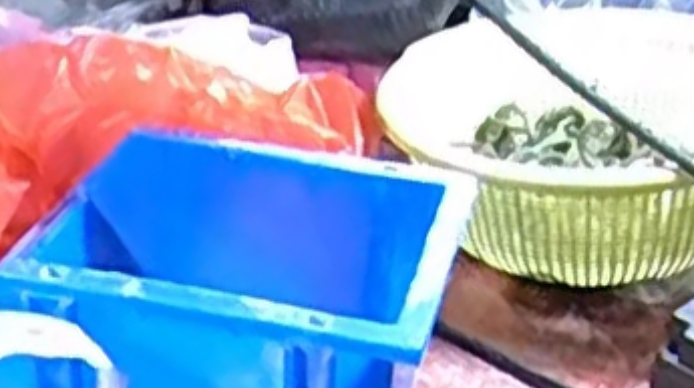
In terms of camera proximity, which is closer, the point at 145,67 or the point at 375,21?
the point at 145,67

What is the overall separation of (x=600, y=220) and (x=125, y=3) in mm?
246

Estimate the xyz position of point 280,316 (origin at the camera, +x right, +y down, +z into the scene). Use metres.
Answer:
(-0.021, 0.039, 0.380)

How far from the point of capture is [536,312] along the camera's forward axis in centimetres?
53.0

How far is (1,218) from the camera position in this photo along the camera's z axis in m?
0.48

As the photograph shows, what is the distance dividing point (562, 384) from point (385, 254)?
3.57 inches

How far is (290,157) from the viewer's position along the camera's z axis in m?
0.48

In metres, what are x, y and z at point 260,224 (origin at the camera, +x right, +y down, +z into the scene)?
(-0.036, 0.013, 0.504)

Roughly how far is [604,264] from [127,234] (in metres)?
0.20

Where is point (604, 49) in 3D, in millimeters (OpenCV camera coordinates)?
(140, -79, 647)

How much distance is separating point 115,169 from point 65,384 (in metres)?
0.12

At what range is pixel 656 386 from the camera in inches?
18.09

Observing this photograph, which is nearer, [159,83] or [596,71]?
[159,83]

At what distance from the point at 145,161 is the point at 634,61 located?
0.913 feet

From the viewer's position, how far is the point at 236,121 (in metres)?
0.49

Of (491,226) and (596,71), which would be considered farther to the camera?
(596,71)

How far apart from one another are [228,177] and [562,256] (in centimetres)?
14.6

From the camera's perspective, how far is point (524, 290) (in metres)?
0.54

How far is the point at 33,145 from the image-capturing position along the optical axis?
502 mm

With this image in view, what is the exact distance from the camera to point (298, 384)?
0.39 metres

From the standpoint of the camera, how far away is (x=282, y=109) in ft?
1.60

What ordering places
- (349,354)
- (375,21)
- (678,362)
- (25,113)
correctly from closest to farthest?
(349,354)
(678,362)
(25,113)
(375,21)

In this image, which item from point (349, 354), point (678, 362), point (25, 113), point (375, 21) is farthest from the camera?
point (375, 21)
